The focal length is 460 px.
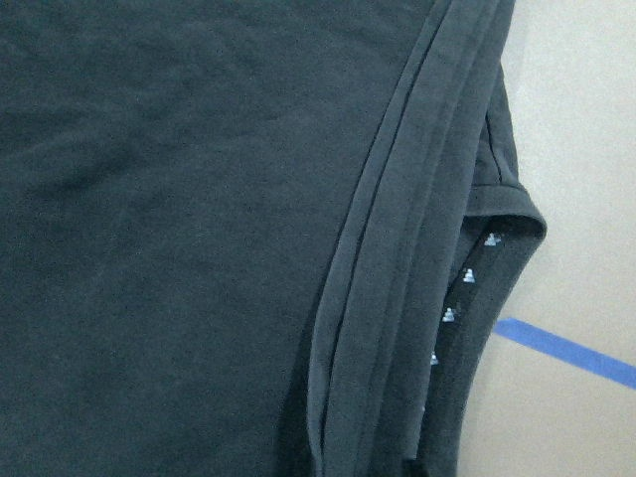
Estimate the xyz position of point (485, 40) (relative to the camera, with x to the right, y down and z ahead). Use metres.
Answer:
(0.084, -0.100, 0.233)

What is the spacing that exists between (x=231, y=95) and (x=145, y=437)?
5.73 inches

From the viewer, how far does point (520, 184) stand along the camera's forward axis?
0.215 m

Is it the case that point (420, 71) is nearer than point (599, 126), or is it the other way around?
point (420, 71)

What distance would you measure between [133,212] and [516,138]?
0.614ft

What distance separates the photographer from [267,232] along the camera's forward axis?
0.194 meters

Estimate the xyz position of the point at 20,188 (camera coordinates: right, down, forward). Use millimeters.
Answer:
(-118, -19, 182)

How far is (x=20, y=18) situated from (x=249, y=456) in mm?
206

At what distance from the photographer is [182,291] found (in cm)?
18.2

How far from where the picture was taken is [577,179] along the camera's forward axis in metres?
0.234

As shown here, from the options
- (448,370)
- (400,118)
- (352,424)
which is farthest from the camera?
(400,118)

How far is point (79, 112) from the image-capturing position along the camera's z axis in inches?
7.65

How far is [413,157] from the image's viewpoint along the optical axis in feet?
0.683

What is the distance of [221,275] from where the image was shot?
18.6cm

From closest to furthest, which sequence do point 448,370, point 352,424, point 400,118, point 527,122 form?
point 352,424 < point 448,370 < point 400,118 < point 527,122

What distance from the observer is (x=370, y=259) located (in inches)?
7.51

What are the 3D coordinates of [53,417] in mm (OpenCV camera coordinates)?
(-96, 65, 165)

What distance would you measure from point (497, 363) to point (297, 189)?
0.117 m

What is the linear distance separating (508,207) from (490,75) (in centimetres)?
6.9

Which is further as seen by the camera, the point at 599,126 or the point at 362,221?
the point at 599,126

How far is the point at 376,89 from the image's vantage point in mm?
220

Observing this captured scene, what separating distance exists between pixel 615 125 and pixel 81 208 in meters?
0.266
